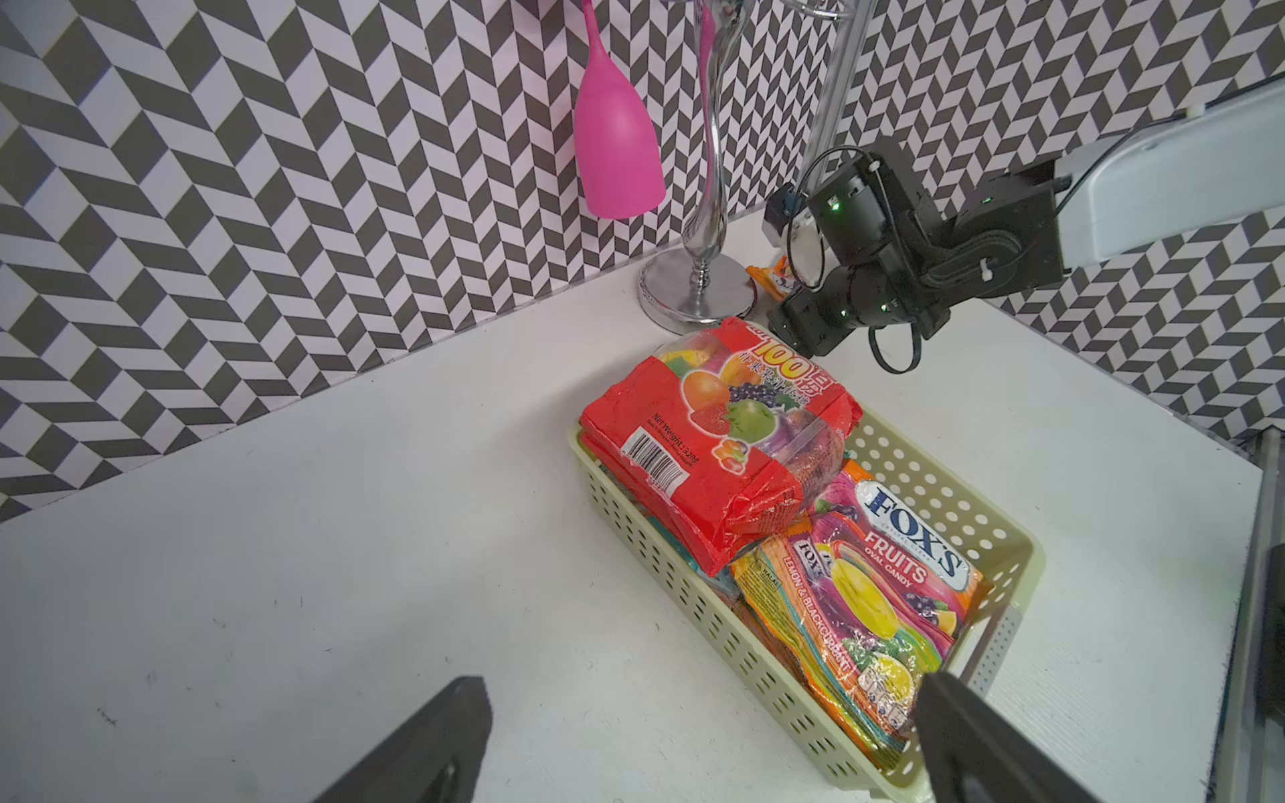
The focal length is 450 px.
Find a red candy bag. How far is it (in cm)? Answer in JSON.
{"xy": [720, 430], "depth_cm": 31.1}
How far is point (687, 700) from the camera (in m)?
0.309
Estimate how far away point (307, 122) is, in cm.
32.4
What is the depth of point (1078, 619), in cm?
37.5
